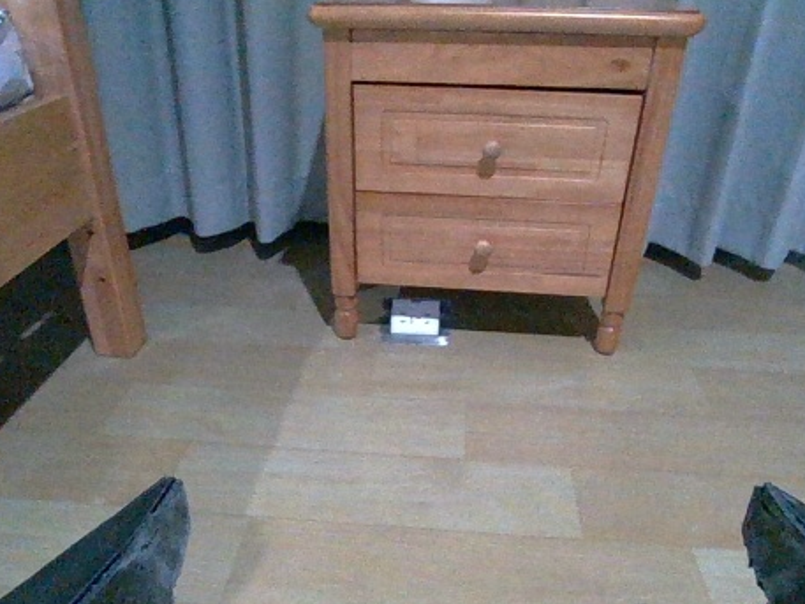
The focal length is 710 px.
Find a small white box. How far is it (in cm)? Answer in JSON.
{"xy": [411, 316], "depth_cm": 112.6}
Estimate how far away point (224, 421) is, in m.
0.956
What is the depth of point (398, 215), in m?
0.987
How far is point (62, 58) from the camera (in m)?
0.808
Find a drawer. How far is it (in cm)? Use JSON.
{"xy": [427, 139], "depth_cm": 92.8}
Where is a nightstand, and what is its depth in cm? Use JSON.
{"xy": [497, 118], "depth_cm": 90.5}
